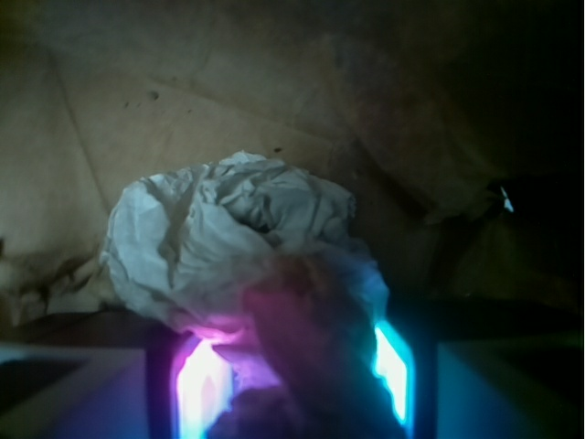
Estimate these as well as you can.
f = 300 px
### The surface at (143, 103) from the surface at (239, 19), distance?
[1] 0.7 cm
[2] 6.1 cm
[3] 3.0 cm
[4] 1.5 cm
3

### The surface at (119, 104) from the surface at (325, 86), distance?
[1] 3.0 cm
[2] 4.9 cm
2

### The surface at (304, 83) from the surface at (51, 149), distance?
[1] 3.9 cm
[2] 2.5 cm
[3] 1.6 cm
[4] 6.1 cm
4

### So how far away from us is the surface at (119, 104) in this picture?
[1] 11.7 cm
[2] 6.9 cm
2

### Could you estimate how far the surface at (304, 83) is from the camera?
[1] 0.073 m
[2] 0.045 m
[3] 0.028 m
1

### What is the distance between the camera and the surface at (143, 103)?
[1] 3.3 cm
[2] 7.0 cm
2

